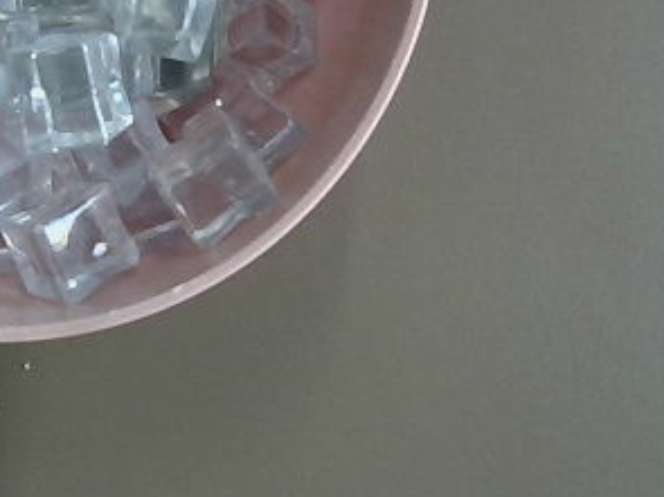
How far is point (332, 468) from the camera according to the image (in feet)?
1.099

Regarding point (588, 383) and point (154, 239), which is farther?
point (588, 383)

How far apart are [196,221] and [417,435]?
0.123 metres

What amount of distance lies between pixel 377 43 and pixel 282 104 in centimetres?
3.7

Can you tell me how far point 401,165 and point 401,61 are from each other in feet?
0.327

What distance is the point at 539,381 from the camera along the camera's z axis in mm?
344

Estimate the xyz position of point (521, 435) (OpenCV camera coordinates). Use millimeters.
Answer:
(60, 60, 344)

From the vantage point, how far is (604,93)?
13.58 inches

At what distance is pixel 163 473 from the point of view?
1.073 feet

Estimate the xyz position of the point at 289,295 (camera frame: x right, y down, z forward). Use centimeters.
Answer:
(-1.4, 1.5, 33.1)

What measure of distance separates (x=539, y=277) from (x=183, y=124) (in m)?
0.138

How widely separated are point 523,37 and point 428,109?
0.037 metres

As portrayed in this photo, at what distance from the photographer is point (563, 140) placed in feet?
1.126

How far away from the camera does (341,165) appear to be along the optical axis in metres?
0.237

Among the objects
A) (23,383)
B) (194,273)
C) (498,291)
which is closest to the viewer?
(194,273)

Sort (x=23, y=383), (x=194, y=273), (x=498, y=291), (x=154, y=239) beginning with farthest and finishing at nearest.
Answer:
(x=498, y=291) → (x=23, y=383) → (x=154, y=239) → (x=194, y=273)

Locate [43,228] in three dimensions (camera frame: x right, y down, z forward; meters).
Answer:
(-0.068, -0.005, 0.241)

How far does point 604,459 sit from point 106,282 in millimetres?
182

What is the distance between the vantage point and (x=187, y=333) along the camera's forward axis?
12.88 inches

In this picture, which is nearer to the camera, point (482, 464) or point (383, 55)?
point (383, 55)

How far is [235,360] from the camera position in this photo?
1.081ft

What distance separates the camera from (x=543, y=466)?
1.132 ft
